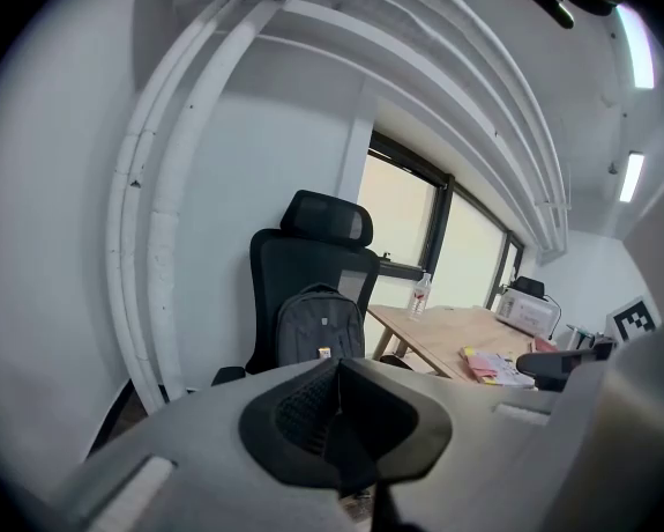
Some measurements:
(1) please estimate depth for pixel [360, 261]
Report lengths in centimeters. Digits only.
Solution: 73.9
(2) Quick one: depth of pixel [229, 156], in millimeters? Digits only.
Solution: 567
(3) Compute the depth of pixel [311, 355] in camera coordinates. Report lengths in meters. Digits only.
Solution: 0.518
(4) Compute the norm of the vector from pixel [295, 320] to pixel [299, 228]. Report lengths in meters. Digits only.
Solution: 0.323
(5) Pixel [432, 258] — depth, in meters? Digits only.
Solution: 1.348
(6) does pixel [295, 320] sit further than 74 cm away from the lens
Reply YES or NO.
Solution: NO
